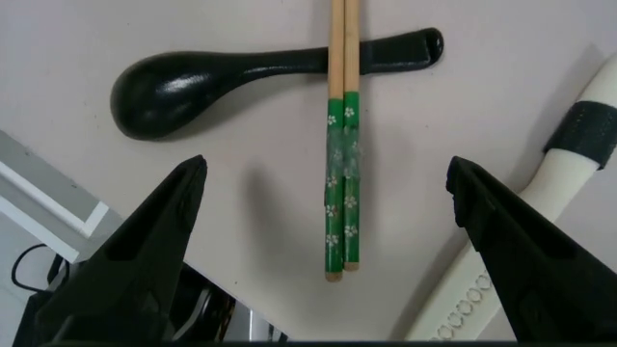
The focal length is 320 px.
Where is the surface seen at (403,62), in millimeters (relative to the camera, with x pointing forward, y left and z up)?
(149, -46, 54)

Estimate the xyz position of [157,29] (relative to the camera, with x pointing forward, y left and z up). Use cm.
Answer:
(16.2, 7.8, 7.6)

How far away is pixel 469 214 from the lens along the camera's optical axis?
10.5cm

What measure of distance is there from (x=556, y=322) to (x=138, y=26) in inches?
7.99

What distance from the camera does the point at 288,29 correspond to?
0.524ft

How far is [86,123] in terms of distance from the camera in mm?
161

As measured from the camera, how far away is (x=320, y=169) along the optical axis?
15.5 cm

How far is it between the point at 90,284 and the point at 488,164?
16.1 centimetres

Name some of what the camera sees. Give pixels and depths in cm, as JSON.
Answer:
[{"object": "white utensil", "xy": [549, 201], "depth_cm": 14.3}, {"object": "chopsticks", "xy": [342, 144], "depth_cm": 13.0}, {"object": "spoon", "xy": [241, 77], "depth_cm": 14.0}]

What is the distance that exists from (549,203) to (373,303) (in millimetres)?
93

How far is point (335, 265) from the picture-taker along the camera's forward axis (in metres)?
0.12

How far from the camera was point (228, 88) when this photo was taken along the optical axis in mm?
141

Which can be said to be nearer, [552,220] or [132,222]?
[132,222]

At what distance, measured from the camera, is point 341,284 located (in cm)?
15.2

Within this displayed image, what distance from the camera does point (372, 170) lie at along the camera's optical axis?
0.505 ft

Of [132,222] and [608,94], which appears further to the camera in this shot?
[608,94]

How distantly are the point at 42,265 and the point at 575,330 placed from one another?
127.8 cm
